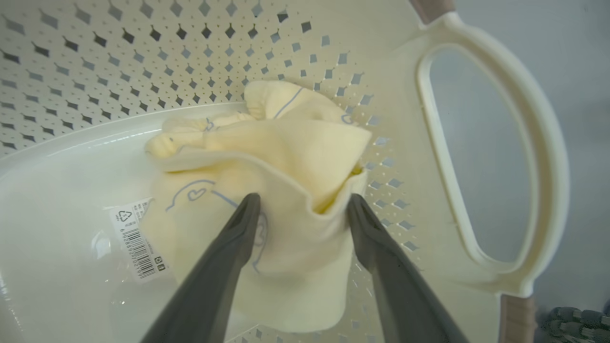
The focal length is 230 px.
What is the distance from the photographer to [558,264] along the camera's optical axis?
1.287 ft

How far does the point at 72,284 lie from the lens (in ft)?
0.526

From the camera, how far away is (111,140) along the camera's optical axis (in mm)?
161

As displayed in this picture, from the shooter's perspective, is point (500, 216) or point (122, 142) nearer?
point (122, 142)

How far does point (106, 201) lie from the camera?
17.5 centimetres

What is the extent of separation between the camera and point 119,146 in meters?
0.168

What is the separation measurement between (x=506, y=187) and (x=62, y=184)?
1.787 ft

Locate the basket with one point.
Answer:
[143,62]

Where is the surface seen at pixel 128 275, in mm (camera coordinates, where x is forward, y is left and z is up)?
(173, 132, -83)

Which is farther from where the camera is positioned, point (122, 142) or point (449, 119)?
point (449, 119)

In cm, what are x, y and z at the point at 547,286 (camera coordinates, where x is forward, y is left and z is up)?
(37.3, -41.7, -20.6)

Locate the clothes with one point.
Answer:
(286, 143)

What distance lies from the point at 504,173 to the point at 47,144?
1.769 feet

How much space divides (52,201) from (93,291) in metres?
0.072

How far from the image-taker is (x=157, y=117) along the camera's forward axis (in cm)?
16.7

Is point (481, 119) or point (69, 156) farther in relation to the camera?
point (481, 119)

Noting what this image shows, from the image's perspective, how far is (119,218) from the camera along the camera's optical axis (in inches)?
6.93

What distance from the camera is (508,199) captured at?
0.364m

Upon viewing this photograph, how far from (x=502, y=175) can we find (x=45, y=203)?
0.548m
